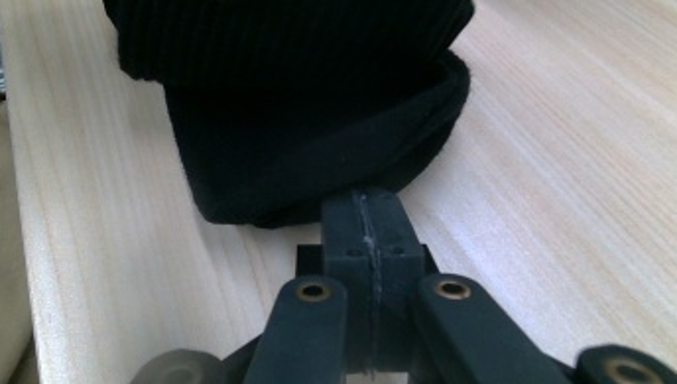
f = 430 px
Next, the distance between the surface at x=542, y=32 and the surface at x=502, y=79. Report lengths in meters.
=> 0.028m
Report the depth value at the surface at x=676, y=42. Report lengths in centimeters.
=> 14.8cm
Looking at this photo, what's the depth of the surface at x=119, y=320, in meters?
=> 0.107m
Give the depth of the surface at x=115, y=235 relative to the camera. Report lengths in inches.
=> 4.7in
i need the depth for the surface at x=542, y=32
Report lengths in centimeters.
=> 15.5cm
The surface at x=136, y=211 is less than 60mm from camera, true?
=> no
